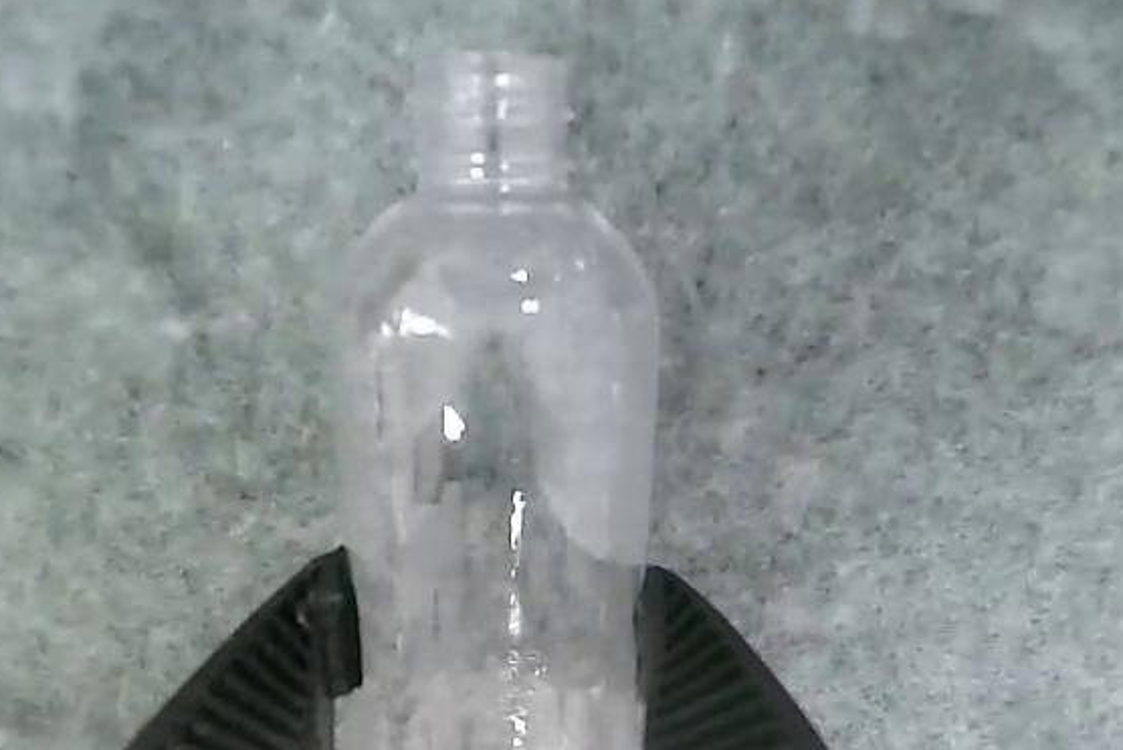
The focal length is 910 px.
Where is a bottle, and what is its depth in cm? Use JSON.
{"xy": [499, 320], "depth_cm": 11.7}
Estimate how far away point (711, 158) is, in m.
0.124
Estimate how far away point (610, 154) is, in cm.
12.3
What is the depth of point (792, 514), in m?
0.141
